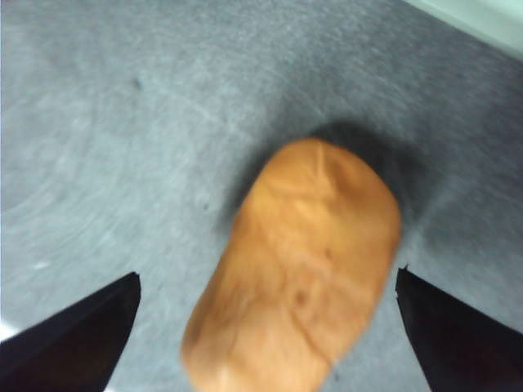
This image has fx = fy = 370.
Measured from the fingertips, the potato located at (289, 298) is 2.2 cm away.
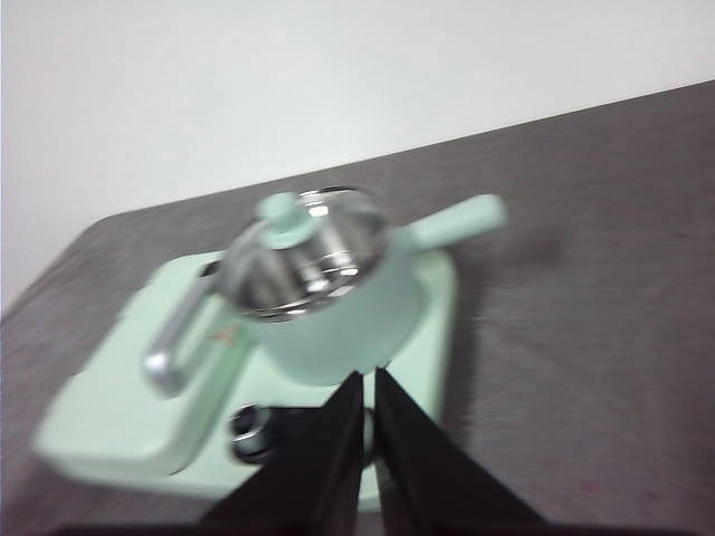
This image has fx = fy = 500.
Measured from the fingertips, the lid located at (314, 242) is 28.0 cm away.
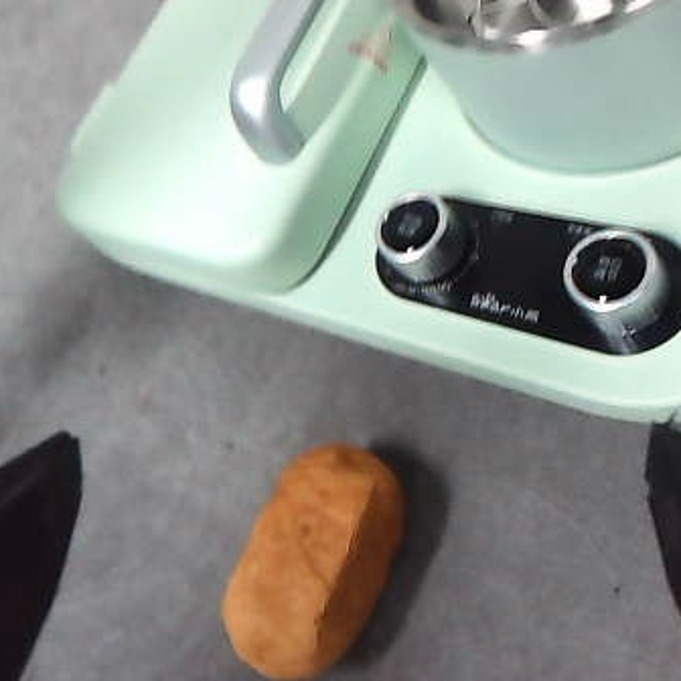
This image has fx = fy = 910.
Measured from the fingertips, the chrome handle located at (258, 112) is 27.9 cm away.
